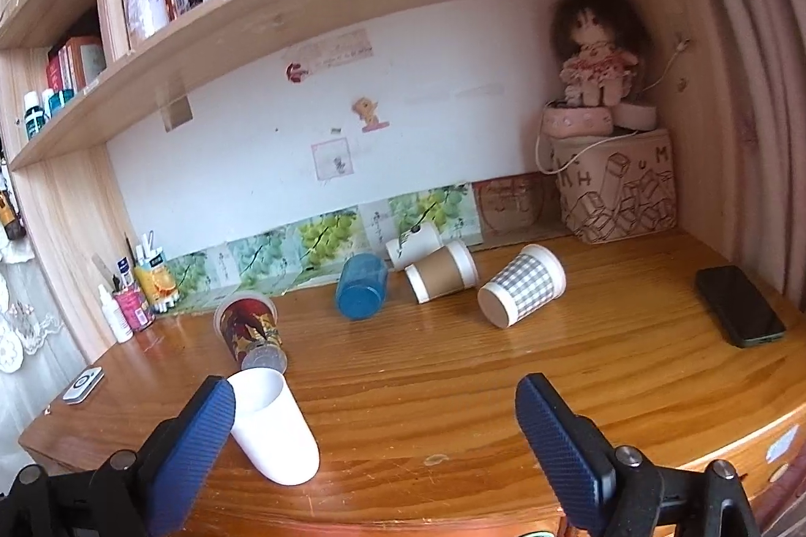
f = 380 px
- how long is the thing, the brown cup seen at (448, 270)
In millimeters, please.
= 86
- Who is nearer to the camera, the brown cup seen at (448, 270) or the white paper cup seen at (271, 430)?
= white paper cup
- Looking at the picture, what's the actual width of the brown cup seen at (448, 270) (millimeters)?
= 58
